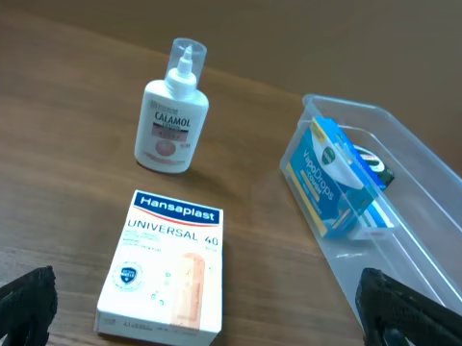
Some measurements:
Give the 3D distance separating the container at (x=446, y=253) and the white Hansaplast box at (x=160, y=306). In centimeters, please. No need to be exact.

It's about 28 cm.

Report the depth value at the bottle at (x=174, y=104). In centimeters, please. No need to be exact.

Its depth is about 29 cm.

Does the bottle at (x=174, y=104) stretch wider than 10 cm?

no

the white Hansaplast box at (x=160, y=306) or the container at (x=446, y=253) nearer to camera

The white Hansaplast box is the nearer one.

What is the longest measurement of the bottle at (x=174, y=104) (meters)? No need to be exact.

Around 0.14 m long.

